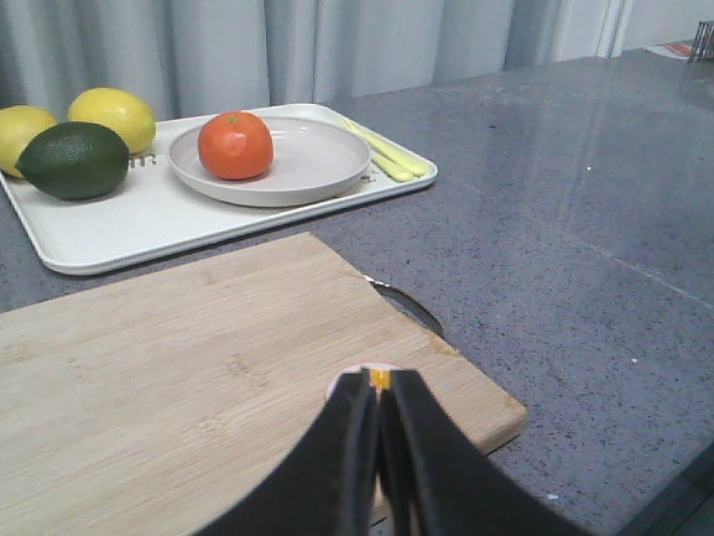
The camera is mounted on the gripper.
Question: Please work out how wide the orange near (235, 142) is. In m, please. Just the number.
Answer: 0.068

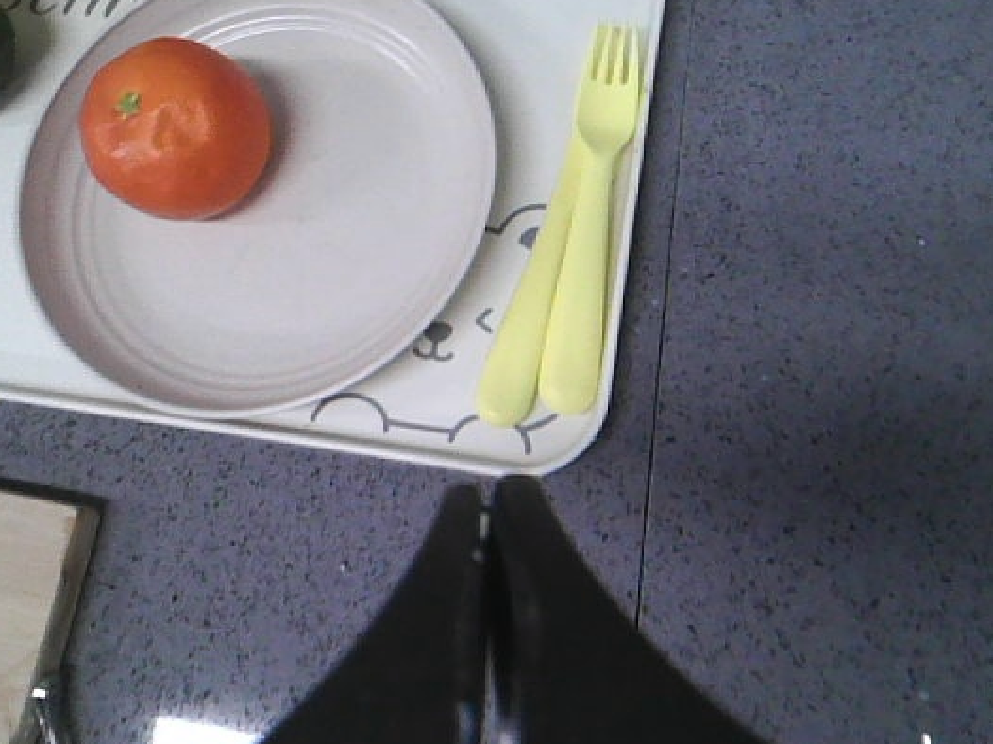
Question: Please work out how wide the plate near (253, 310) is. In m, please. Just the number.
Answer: 0.197

